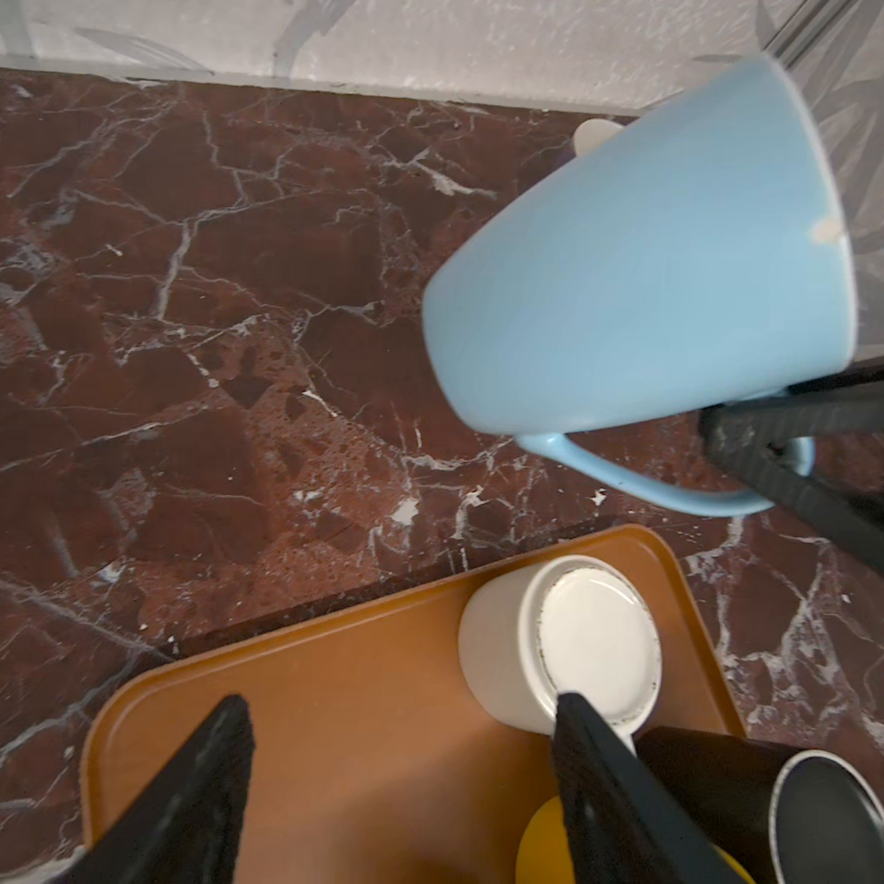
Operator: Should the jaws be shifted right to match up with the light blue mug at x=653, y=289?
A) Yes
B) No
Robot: A) Yes
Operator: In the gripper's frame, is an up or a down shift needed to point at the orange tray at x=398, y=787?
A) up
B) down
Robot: B) down
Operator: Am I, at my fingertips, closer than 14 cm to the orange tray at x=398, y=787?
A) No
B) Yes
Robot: A) No
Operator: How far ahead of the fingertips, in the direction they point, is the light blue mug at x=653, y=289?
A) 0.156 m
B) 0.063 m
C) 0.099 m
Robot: B) 0.063 m
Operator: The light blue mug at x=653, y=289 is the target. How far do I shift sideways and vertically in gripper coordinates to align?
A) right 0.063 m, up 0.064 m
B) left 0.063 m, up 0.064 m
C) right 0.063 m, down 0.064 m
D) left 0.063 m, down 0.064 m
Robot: A) right 0.063 m, up 0.064 m
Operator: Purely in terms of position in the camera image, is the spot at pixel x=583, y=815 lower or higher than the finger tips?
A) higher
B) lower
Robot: B) lower
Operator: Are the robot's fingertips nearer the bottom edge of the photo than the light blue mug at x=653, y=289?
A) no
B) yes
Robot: B) yes
